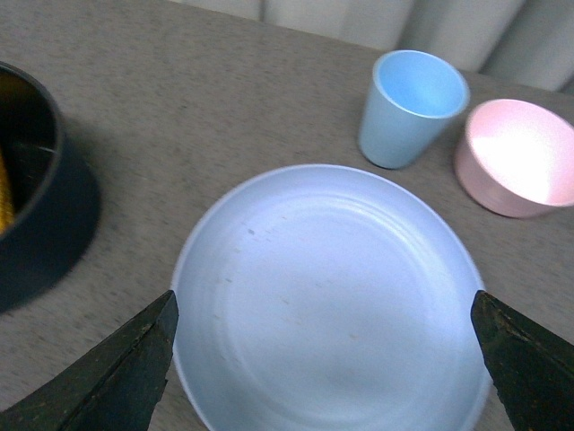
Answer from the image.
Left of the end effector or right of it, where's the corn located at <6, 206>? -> Left
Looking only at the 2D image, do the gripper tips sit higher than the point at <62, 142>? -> No
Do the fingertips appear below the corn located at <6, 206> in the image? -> Yes
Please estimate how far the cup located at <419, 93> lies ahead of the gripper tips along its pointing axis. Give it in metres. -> About 0.259 metres
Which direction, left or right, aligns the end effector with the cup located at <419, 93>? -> Right
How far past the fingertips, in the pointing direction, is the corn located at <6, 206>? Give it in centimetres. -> About 14.9 centimetres
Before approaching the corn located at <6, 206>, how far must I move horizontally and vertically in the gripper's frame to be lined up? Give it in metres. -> Left 0.211 metres and down 0.050 metres
